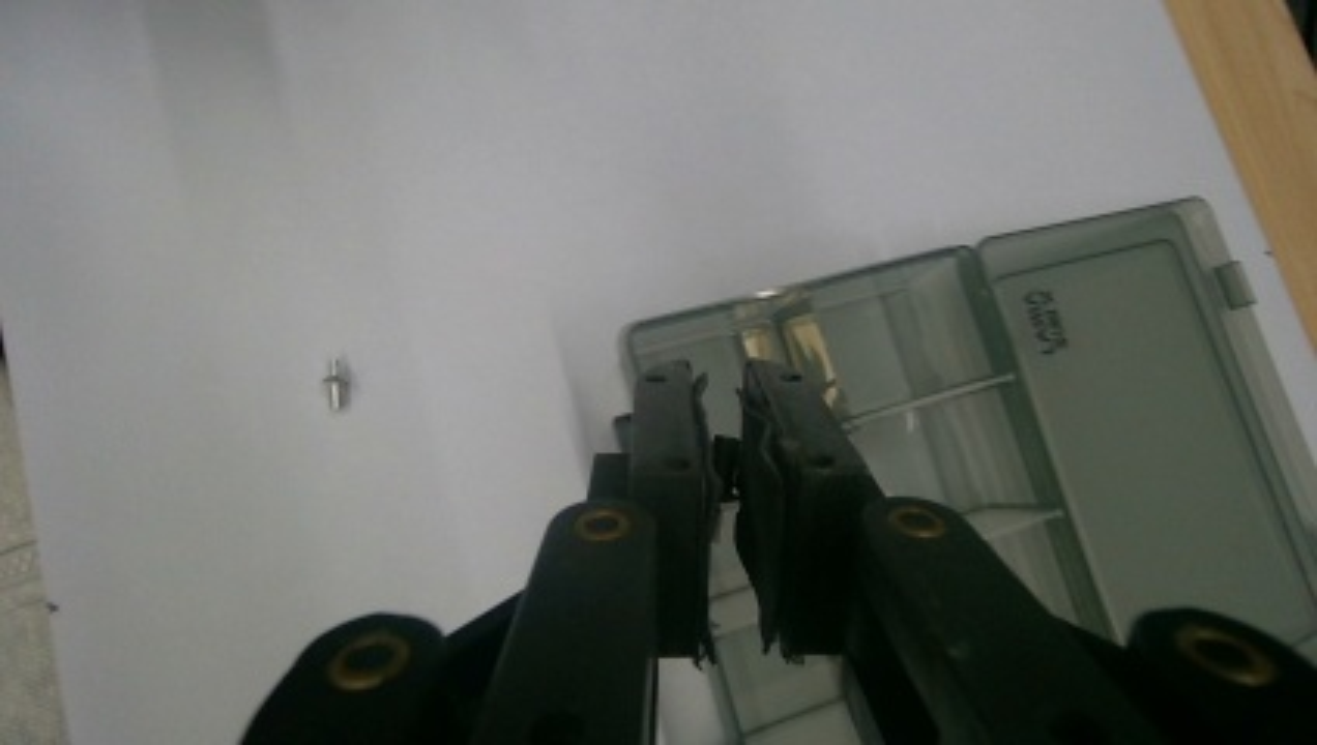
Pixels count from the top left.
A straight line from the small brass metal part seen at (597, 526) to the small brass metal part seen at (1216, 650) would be 6.8 cm long.
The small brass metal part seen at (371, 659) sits 6.8 cm from the camera.
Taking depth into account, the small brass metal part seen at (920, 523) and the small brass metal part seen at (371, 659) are 6.5 cm apart.
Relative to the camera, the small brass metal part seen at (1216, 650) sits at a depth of 6.9 cm.
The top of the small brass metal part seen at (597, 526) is 16.1 cm above the work surface.
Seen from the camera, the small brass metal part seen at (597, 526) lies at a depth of 8.6 cm.
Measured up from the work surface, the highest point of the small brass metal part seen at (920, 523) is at 16.7 cm.
